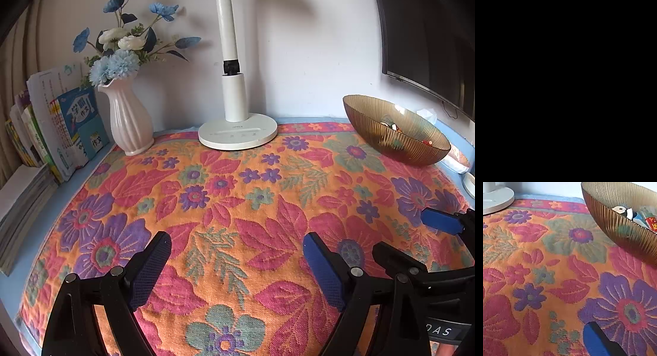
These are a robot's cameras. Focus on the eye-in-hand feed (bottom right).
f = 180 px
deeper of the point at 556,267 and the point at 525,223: the point at 525,223
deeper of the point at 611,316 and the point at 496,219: the point at 496,219
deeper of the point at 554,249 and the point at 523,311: the point at 554,249
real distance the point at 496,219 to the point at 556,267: 5.8 inches
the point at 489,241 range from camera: 8.7 inches
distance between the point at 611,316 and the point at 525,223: 7.7 inches
